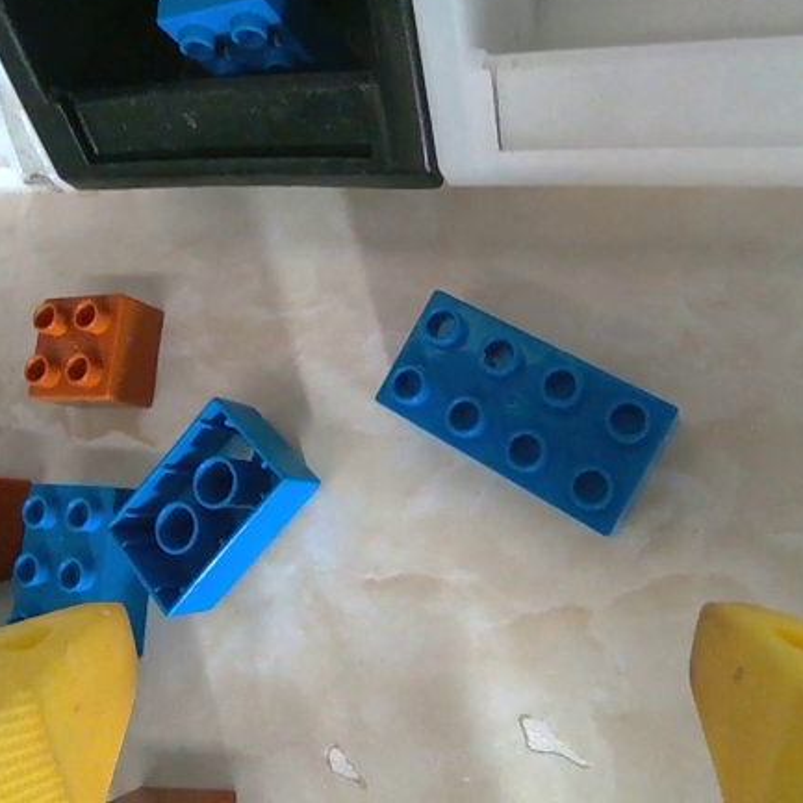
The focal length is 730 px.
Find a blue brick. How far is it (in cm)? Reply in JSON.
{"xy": [555, 423], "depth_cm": 16.2}
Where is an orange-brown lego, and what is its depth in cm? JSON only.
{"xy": [95, 356], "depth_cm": 21.3}
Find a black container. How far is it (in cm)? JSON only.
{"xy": [127, 115], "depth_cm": 19.9}
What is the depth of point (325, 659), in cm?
19.0
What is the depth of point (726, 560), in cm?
16.2
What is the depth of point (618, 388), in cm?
15.8
